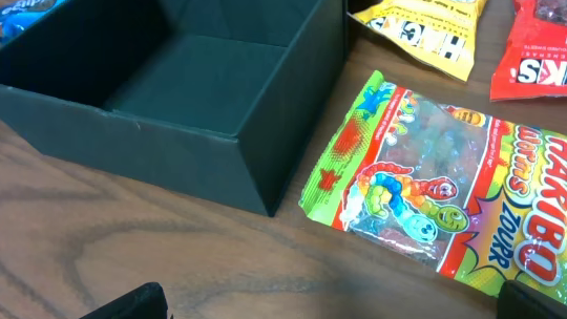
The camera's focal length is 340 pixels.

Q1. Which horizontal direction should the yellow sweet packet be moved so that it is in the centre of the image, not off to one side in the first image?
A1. left

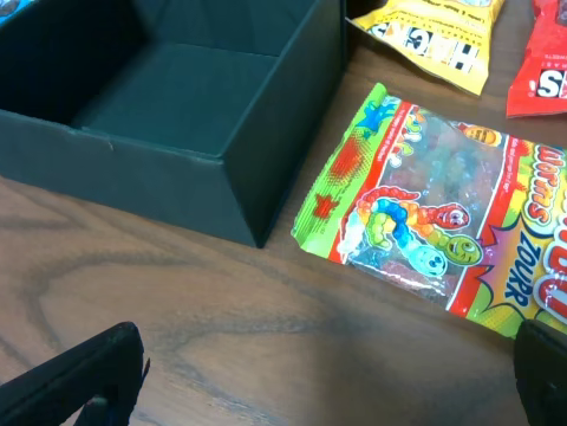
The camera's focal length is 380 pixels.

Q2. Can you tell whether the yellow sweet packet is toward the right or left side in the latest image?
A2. right

